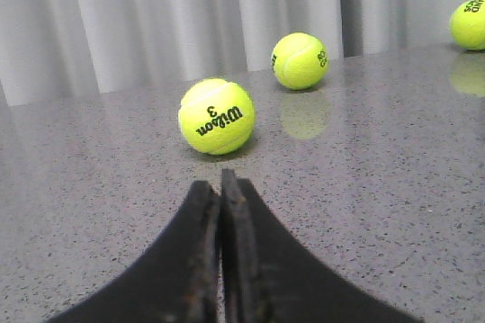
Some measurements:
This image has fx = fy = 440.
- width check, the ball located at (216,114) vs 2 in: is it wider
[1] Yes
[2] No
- [1]
